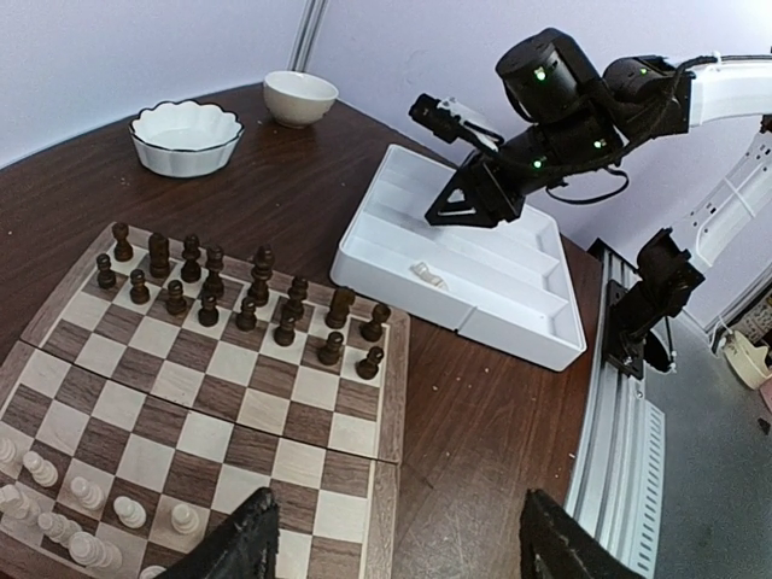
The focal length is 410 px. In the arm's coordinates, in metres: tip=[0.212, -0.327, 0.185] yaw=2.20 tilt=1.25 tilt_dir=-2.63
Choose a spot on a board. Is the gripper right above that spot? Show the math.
Board: pixel (148, 449)
Spot straight below the gripper: (307, 577)
Error right in the image ~ -0.109 m
Error up in the image ~ 0.052 m
Image right, in the arm's axes = (cos(yaw), sin(yaw)) = (cos(2.20), sin(2.20)) = (-0.589, 0.808)
Image up, in the arm's axes = (-sin(yaw), cos(yaw)) = (-0.808, -0.589)
Move = error right * image right + error up * image up = -0.109 * (-0.589, 0.808) + 0.052 * (-0.808, -0.589) = (0.022, -0.119) m
Target = tip + move = (0.212, -0.327) + (0.022, -0.119) = (0.234, -0.446) m
Length of the move = sqrt(0.022**2 + (-0.119)**2) = 0.121 m
Lined up (within 0.02 m)? 0.121 >= 0.02, so no
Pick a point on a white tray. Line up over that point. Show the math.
White tray: pixel (508, 298)
Spot straight below the gripper: (307, 577)
Error right in the image ~ 0.187 m
Error up in the image ~ 0.307 m
Image right, in the arm's axes = (cos(yaw), sin(yaw)) = (cos(2.20), sin(2.20)) = (-0.589, 0.808)
Image up, in the arm's axes = (-sin(yaw), cos(yaw)) = (-0.808, -0.589)
Move = error right * image right + error up * image up = 0.187 * (-0.589, 0.808) + 0.307 * (-0.808, -0.589) = (-0.358, -0.030) m
Target = tip + move = (0.212, -0.327) + (-0.358, -0.030) = (-0.146, -0.357) m
Length of the move = sqrt((-0.358)**2 + (-0.030)**2) = 0.359 m
Already lined up (within 0.02 m)? 0.359 >= 0.02, so no
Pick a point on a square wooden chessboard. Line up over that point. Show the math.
Square wooden chessboard: pixel (164, 409)
Spot straight below the gripper: (307, 577)
Error right in the image ~ -0.108 m
Error up in the image ~ 0.081 m
Image right, in the arm's axes = (cos(yaw), sin(yaw)) = (cos(2.20), sin(2.20)) = (-0.589, 0.808)
Image up, in the arm's axes = (-sin(yaw), cos(yaw)) = (-0.808, -0.589)
Move = error right * image right + error up * image up = -0.108 * (-0.589, 0.808) + 0.081 * (-0.808, -0.589) = (-0.002, -0.135) m
Target = tip + move = (0.212, -0.327) + (-0.002, -0.135) = (0.210, -0.462) m
Length of the move = sqrt((-0.002)**2 + (-0.135)**2) = 0.135 m
Already lined up (within 0.02 m)? 0.135 >= 0.02, so no
